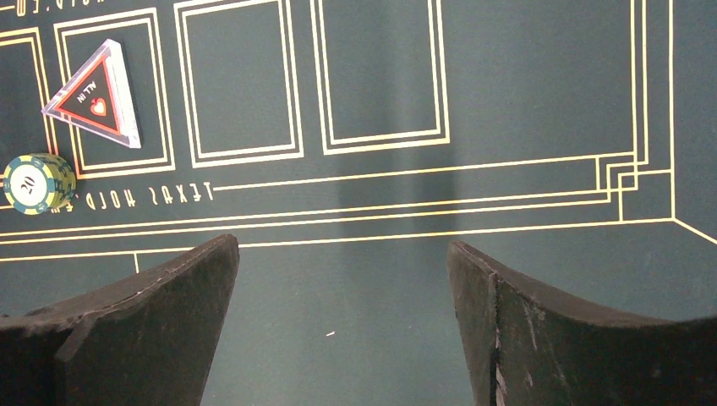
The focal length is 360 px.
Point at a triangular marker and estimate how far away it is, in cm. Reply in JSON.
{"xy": [93, 105], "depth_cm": 24.1}
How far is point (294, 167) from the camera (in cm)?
23.5
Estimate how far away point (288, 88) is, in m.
0.23
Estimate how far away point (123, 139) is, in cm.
24.3
